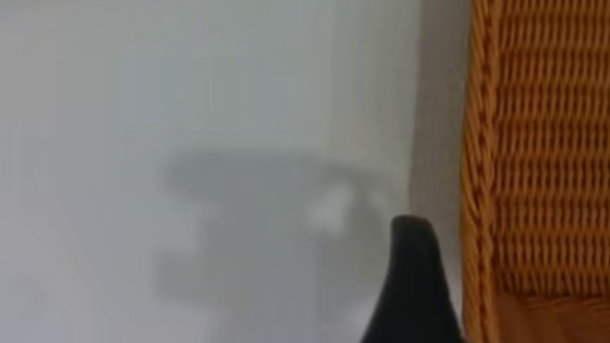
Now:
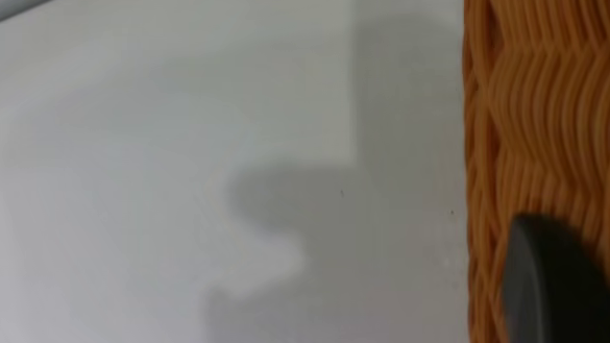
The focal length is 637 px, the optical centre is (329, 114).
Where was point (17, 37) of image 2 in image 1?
out of view
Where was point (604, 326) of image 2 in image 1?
on the gripper
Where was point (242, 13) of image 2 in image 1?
out of view
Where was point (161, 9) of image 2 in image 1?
out of view
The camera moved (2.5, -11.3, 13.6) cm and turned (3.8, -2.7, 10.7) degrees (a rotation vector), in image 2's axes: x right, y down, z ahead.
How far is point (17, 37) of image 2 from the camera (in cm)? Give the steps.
Same point in image 1: out of view, so can't triangulate
Depth by eye: about 36.6 cm
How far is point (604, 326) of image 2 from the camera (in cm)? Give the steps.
Same point in image 1: it moves with the camera, so can't triangulate
Depth by eye: about 8.8 cm
